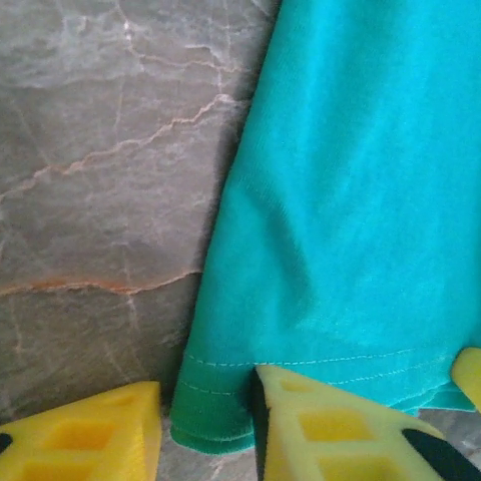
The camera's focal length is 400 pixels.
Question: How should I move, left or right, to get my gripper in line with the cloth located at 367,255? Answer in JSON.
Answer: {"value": "right"}

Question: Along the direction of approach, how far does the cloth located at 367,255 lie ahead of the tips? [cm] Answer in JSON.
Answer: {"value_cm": 3.1}

